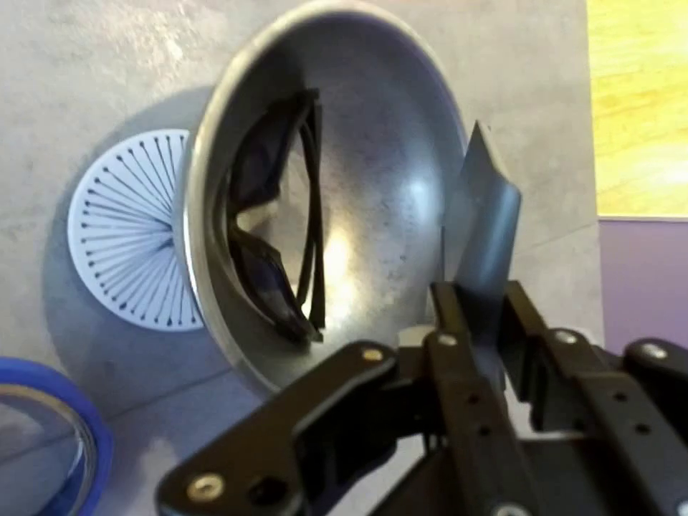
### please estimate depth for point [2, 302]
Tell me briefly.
The depth of point [2, 302] is 9.5 inches.

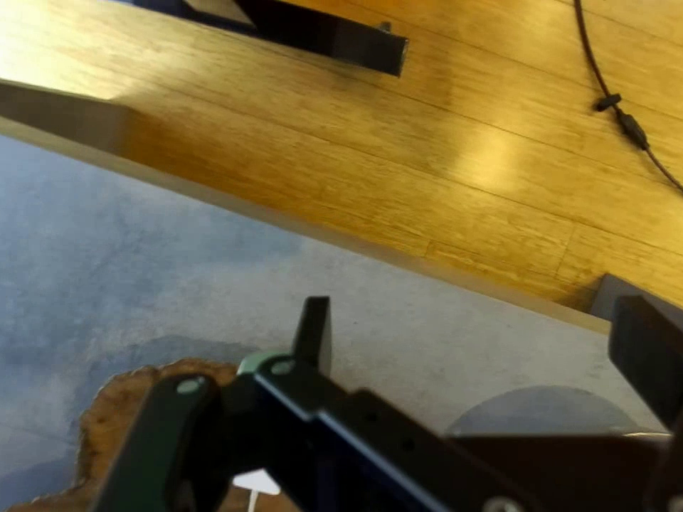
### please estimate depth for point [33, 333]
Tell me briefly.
The depth of point [33, 333] is 16.6 inches.

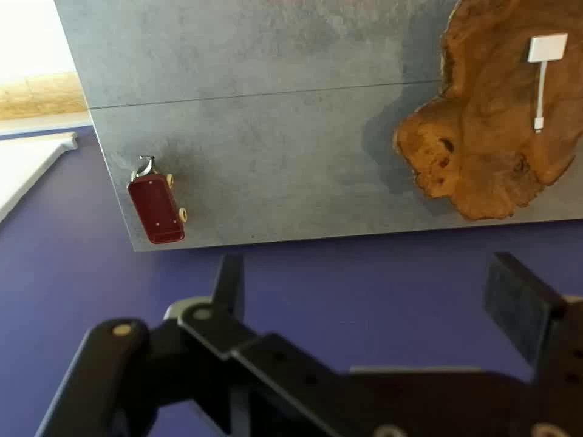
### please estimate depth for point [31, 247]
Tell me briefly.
The depth of point [31, 247] is 30.6 inches.

